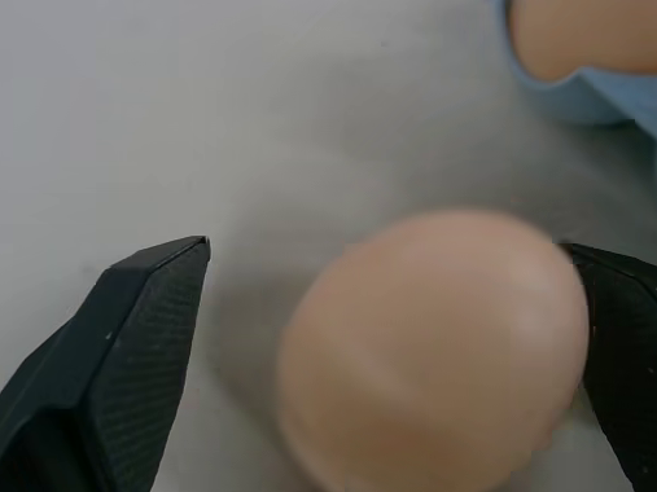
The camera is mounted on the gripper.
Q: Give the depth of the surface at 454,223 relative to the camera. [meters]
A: That's 0.078 m.
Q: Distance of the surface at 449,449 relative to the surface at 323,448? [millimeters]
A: The distance is about 18 mm.
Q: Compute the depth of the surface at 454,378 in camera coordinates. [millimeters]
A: About 66 mm from the camera.
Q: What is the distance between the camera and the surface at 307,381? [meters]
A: 0.074 m.
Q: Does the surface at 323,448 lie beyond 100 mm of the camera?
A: no
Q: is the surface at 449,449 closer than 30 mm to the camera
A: no
